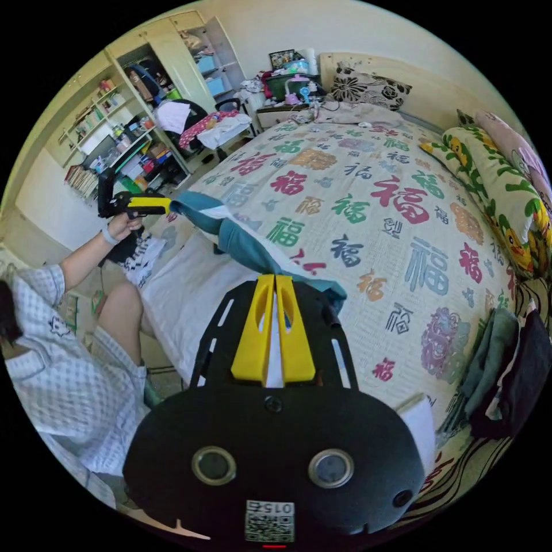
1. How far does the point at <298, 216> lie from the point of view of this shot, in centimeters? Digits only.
55.1
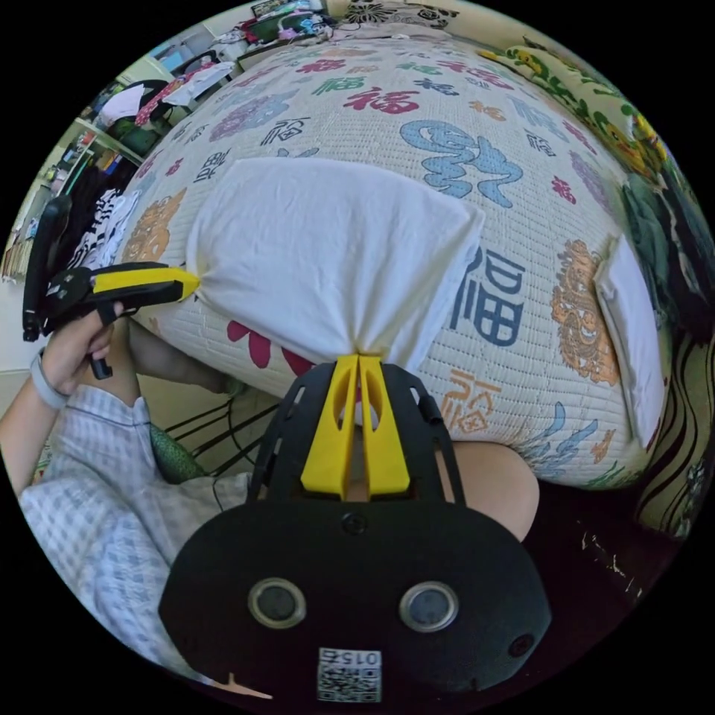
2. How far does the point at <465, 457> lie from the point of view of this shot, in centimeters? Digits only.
20.1
